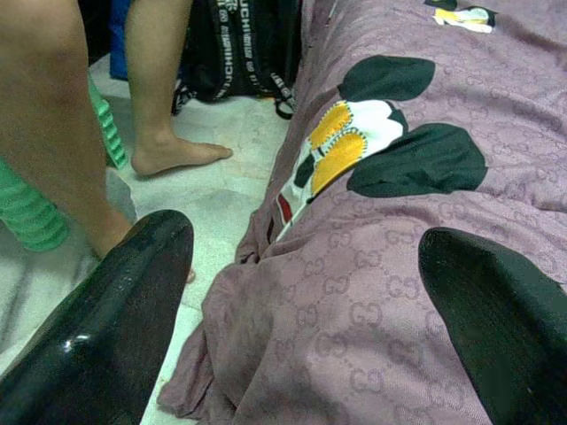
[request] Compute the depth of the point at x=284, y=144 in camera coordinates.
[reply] 718 millimetres.
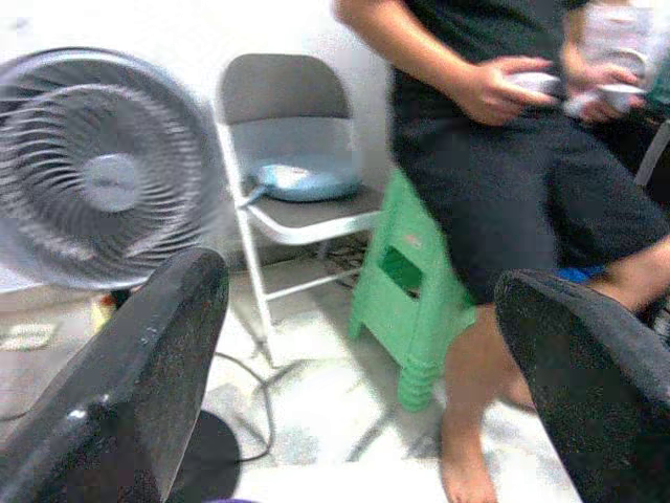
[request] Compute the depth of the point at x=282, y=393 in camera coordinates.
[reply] 1034 millimetres.
